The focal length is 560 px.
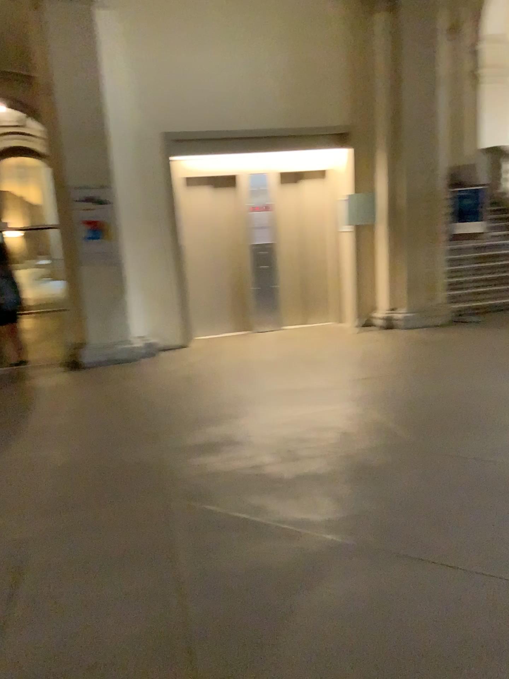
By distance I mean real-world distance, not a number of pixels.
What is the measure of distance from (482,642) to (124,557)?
1598 mm

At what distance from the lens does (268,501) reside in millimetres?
3174

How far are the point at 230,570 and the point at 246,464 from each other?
115 centimetres

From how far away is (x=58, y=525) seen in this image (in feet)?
10.00

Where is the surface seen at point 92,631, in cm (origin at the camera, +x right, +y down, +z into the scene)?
(-64, 118, 223)

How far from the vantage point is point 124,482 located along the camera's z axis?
3512 millimetres

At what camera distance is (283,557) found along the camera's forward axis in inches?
104

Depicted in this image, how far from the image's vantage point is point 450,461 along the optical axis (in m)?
3.48

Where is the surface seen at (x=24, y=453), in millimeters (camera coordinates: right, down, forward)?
(-1648, 872, 4051)

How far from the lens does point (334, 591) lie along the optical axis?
7.77 ft

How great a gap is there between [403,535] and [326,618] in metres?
0.69

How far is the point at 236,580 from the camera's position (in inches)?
97.6

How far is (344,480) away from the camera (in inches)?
132

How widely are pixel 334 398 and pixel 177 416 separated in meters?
1.35

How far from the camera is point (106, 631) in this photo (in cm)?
223

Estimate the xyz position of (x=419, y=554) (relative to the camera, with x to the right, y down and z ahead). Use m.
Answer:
(0.76, 1.02, 2.58)
